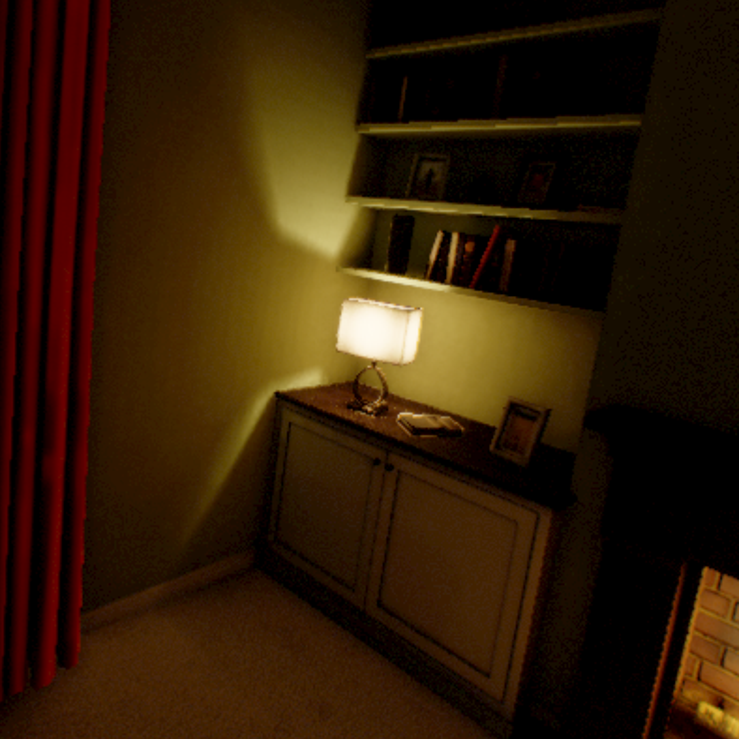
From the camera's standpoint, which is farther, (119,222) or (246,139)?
(246,139)

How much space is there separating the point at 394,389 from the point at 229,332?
868 mm

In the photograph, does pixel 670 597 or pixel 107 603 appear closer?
pixel 670 597

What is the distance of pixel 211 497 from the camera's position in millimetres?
2360

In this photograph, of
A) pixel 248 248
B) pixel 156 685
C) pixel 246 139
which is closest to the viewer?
pixel 156 685

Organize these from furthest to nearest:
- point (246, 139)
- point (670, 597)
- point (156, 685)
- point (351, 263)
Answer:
point (351, 263) → point (246, 139) → point (156, 685) → point (670, 597)

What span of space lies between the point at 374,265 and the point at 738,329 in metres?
1.53

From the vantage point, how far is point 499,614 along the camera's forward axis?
6.48 feet

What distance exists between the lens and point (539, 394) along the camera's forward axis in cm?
236

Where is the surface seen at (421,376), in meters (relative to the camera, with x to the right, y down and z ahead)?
(0.21, 0.02, 2.68)

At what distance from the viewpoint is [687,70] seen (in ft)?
5.27

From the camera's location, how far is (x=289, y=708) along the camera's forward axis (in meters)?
1.93

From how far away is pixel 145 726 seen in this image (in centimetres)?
176

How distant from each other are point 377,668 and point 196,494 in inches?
35.0

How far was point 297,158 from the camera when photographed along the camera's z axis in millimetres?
2269

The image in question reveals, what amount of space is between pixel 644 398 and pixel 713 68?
0.88 metres

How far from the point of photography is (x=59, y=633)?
70.2 inches

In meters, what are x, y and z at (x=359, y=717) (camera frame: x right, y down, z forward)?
(-0.04, 1.06, 1.95)

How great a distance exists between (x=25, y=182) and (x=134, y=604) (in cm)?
154

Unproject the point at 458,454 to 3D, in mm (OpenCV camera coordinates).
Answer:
(287, 276, 2077)

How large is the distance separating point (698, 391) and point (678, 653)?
2.30 feet

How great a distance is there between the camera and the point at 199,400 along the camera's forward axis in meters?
2.19
